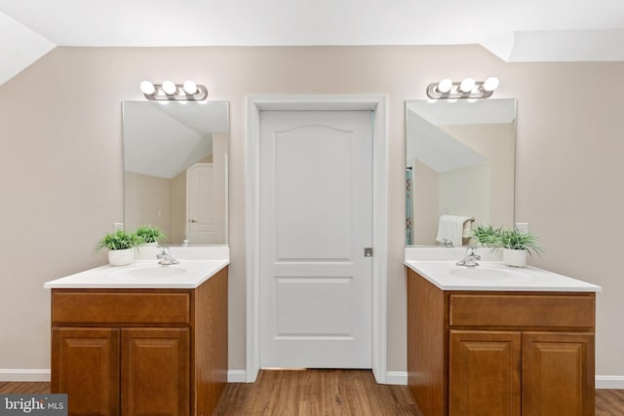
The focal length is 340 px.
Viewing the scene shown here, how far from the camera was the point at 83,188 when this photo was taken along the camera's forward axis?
238cm

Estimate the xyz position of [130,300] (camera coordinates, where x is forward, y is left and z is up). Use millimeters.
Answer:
(1675, 898, -457)

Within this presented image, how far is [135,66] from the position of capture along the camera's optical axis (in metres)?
2.37

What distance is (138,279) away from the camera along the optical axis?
6.39 ft

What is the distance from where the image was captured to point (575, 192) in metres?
2.31

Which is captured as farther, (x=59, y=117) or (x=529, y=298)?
(x=59, y=117)

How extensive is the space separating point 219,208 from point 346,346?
139cm

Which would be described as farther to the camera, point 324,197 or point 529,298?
point 324,197

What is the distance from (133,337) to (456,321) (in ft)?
5.20

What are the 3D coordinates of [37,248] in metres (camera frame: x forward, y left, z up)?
(2.39, 1.94, -0.29)

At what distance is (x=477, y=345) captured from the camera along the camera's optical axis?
1631mm

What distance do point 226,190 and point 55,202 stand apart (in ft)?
3.97

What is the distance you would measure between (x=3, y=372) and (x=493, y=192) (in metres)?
3.64

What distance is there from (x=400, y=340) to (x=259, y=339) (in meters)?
1.02

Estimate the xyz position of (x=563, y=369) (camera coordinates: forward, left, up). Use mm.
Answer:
(1604, -1188, -766)

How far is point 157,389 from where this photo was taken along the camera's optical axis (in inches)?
64.7

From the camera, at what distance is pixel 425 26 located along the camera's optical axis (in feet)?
6.97

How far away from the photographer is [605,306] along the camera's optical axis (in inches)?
91.1

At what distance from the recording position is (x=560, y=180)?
91.0 inches

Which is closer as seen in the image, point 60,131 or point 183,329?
point 183,329

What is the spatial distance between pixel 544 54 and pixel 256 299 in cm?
258
